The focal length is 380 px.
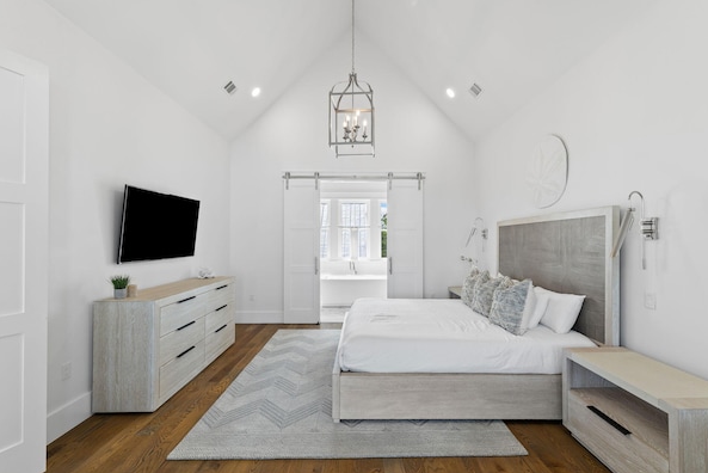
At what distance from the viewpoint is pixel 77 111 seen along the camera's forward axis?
2.73 metres

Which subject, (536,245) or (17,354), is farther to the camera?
(536,245)

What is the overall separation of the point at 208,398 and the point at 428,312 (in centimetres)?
207

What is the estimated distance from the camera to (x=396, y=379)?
105 inches

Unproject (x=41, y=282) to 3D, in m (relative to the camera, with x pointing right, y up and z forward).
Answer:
(-1.74, -0.26, 2.16)

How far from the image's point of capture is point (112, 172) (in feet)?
10.2

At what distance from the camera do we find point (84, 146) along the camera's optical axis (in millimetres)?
2795

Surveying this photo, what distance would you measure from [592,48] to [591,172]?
965 mm

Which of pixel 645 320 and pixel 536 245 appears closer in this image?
pixel 645 320

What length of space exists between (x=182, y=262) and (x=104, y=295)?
4.44ft

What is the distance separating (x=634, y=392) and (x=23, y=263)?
10.7 feet

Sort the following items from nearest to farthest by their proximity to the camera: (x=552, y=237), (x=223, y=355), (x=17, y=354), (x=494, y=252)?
1. (x=17, y=354)
2. (x=552, y=237)
3. (x=223, y=355)
4. (x=494, y=252)

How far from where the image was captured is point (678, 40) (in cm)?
218

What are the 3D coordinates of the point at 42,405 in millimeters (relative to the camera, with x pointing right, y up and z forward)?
(-1735, -942, 2159)

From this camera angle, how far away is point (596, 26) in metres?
2.75

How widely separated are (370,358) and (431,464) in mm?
743

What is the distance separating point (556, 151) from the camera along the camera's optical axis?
3486mm

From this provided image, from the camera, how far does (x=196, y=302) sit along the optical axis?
3652 mm

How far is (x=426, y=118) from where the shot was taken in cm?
589

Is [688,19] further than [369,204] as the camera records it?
No

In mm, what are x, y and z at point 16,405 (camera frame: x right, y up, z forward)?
(-1768, -885, 2032)

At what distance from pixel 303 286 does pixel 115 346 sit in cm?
320

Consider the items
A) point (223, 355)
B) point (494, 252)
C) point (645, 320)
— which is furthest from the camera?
point (494, 252)
